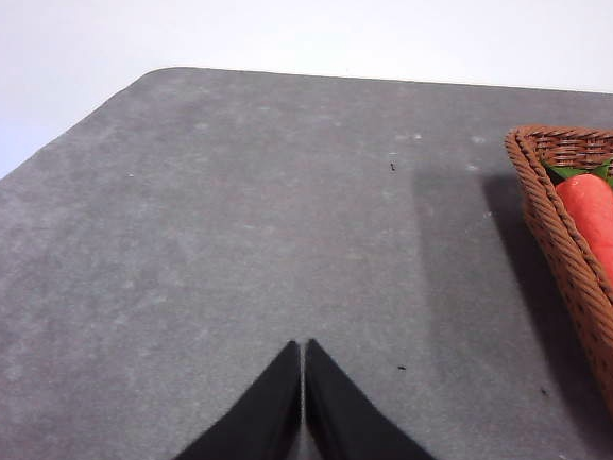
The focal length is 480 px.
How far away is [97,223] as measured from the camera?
1.255 feet

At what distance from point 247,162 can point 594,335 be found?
33.6 centimetres

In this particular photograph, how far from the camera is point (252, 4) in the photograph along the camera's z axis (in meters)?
0.686

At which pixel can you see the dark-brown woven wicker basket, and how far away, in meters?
[573, 268], 0.250 meters

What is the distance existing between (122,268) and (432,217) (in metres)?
0.246

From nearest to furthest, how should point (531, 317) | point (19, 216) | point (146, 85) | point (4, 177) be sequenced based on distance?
point (531, 317), point (19, 216), point (4, 177), point (146, 85)

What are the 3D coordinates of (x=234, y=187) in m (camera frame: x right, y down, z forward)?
(-0.066, -0.039, 0.438)

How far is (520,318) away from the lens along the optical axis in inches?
12.03

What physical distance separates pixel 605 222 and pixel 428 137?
0.847ft

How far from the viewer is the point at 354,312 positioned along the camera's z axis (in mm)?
305

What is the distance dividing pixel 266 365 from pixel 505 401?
128mm

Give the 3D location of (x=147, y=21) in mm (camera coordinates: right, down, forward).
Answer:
(-233, -305, 714)

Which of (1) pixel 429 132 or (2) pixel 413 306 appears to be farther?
(1) pixel 429 132

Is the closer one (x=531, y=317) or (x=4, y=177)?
(x=531, y=317)

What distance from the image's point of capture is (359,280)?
1.090 feet

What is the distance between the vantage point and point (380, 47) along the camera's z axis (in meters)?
0.698

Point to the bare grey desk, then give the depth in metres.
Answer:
[221, 248], 0.360 metres

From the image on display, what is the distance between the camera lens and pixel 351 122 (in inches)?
22.68

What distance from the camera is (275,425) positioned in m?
0.082
